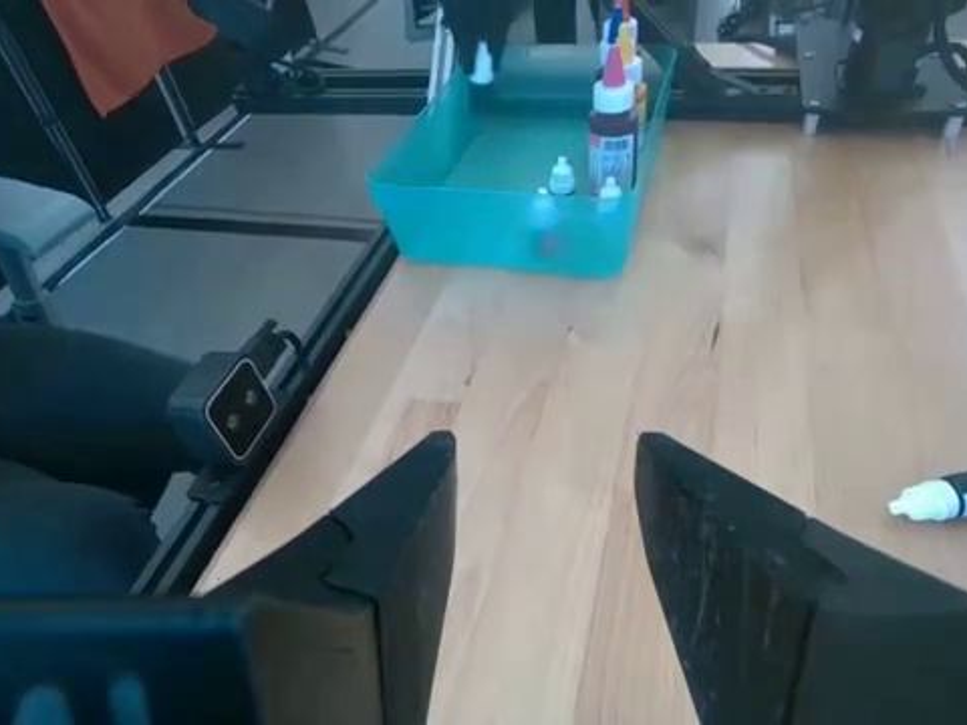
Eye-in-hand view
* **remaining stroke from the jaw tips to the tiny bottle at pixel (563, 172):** 39.0 centimetres.
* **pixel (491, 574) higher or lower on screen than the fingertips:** Lower.
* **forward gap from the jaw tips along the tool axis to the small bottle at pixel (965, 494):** 15.1 centimetres.
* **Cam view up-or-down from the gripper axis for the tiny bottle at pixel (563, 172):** Up.
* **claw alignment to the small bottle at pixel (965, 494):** Right 20.0 centimetres, down 10.2 centimetres.
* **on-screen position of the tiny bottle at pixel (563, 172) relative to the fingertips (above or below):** Above.
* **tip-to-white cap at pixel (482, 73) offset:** Left 1.6 centimetres, up 8.2 centimetres, forward 39.4 centimetres.
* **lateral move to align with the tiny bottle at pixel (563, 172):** Right 4.1 centimetres.
